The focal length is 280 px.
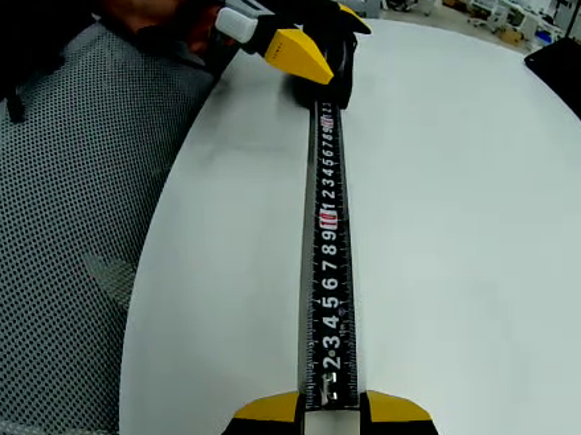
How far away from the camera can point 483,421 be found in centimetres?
9.4

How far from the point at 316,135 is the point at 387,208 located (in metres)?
0.08

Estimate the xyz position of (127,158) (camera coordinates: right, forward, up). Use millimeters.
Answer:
(-145, 214, 56)

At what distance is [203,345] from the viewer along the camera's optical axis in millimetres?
140

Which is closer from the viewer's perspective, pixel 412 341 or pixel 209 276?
pixel 412 341

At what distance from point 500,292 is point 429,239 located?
60 mm

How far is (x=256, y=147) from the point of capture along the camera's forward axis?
0.22 meters

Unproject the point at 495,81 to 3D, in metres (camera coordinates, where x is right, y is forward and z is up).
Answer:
(0.279, 0.287, 0.211)

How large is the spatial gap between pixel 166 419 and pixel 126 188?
17.8 cm

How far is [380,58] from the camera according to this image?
0.31 metres

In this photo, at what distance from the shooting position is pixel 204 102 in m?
0.30

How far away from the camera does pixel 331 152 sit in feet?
0.67

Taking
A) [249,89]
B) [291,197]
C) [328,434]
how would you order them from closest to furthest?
[328,434] < [291,197] < [249,89]

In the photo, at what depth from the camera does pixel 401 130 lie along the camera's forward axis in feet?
0.73

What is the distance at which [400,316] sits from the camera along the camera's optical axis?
0.448 ft

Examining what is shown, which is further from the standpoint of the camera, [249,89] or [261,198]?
[249,89]

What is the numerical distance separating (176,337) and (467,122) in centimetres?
30.5

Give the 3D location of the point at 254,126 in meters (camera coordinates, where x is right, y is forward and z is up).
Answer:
(-0.034, 0.242, 0.082)

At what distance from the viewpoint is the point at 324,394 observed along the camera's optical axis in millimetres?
107

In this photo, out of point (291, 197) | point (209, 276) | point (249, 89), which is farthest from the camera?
point (249, 89)

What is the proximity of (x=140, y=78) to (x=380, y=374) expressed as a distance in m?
0.32

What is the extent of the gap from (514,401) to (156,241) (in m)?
0.25

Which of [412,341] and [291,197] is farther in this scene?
[291,197]
